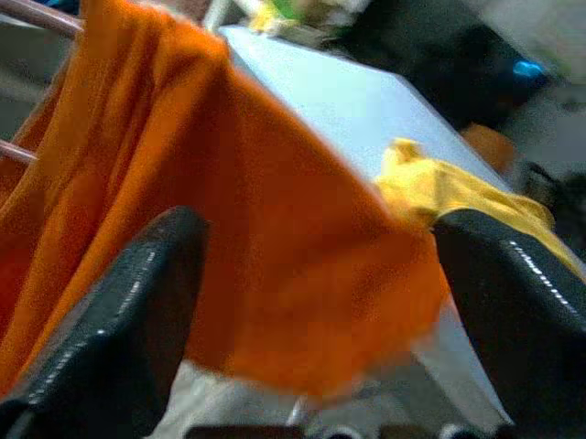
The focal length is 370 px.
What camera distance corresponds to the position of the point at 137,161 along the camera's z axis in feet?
0.422

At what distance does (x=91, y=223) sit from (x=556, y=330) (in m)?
0.142

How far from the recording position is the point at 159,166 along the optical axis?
12.9cm

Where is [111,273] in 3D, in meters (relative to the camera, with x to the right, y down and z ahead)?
(-0.033, 0.010, 0.067)

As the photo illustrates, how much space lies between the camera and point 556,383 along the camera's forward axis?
0.062 metres

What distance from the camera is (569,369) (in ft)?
0.197

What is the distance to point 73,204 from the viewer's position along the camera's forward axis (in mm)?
135

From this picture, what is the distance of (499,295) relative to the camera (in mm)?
75

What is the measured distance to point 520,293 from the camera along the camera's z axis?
6.8 cm

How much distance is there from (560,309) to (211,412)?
1.015m

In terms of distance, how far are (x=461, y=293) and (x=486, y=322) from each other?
0.012 meters

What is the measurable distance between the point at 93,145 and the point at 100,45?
33 mm

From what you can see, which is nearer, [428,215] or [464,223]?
[464,223]

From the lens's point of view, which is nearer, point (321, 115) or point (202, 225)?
point (202, 225)

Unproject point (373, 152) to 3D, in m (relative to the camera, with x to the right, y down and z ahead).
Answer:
(0.123, -0.097, 0.567)

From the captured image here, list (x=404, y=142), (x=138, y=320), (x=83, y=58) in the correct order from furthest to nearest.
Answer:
(x=404, y=142), (x=83, y=58), (x=138, y=320)

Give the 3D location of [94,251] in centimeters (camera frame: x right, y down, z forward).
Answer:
(-7.1, 1.3, 13.2)

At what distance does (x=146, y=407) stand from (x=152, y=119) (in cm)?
9.2

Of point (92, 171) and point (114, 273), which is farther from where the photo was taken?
point (92, 171)

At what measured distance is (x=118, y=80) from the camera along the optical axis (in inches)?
4.83

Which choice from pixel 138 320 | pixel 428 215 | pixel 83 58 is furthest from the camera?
pixel 428 215

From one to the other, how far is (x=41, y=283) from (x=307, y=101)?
0.438 m

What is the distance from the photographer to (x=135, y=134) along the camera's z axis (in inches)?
5.08
